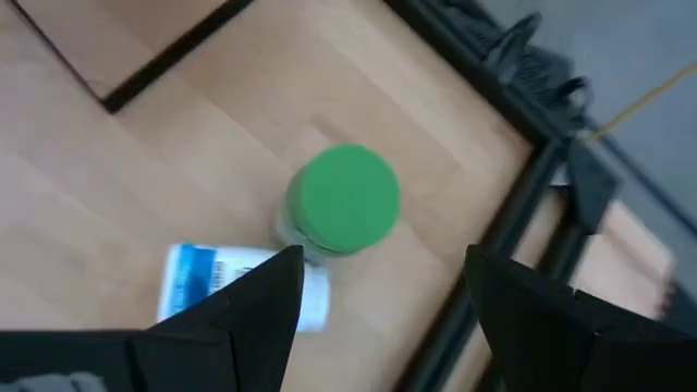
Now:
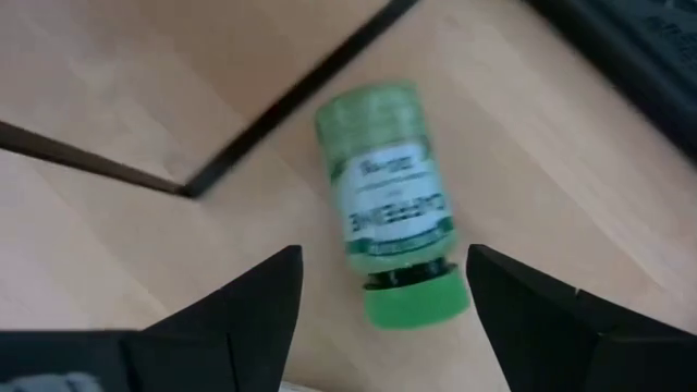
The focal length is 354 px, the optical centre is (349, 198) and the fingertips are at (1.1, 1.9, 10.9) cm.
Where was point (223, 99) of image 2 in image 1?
[131, 34]
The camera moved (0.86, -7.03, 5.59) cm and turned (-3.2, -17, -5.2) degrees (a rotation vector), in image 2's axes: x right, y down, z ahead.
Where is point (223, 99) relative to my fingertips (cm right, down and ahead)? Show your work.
Match in image 1: (131, 34)
Lens distortion: small
Without the rotation = (131, 34) rotated by (3.2, 17, 5.2) degrees = (267, 17)
Parallax in y = 17 − 99 = -82 px
Pixels from centre = 17 − 198 = -181 px
Depth = (focal length × move down − pixels from centre × move ahead) ÷ parallax = (354 × (-7.03) − (-181) × 5.59) ÷ (-82) = (-2488.62 − (-1011.79)) ÷ (-82) = -1476.83 ÷ (-82) = 18.0 cm
Right of the camera = (x − centre x) × depth ÷ focal length = (223 − 349) × 18.0 ÷ 354 = -6.4 cm
Down from the camera = (y − centre y) × depth ÷ focal length = (99 − 198) × 18.0 ÷ 354 = -5.0 cm
Offset = (right, down, depth) − fingertips = (-6.4, -5.0, 18.0) − (1.1, 1.9, 10.9) = (-7.5, -6.9, 7.1) cm
Would closing now pinch that exact spot? no
